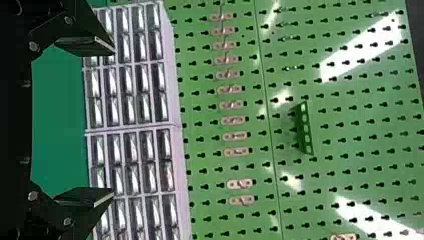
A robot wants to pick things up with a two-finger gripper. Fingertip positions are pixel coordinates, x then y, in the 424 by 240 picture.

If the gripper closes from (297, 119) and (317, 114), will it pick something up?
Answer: Yes

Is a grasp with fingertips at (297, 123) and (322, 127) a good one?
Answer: Yes

